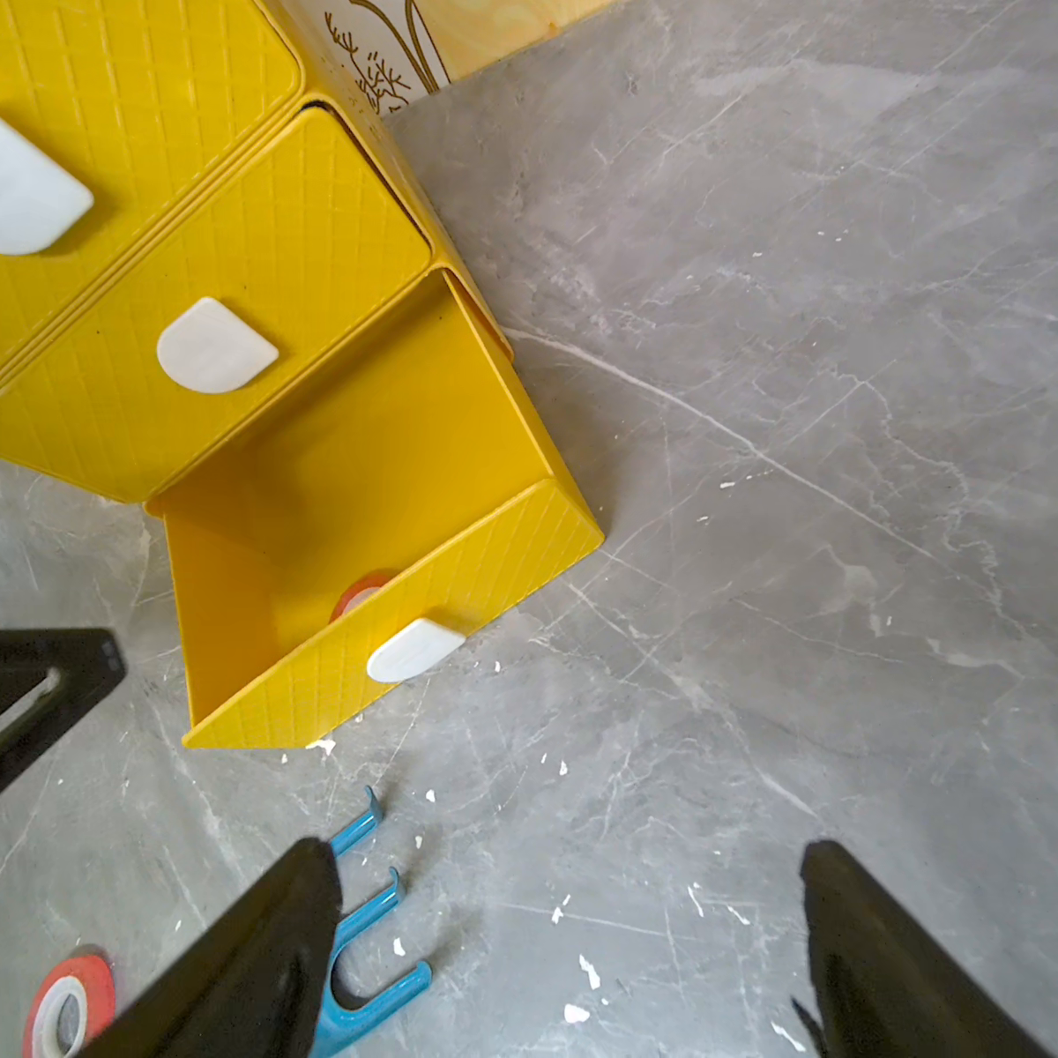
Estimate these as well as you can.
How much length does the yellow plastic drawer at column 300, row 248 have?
Around 7.4 inches
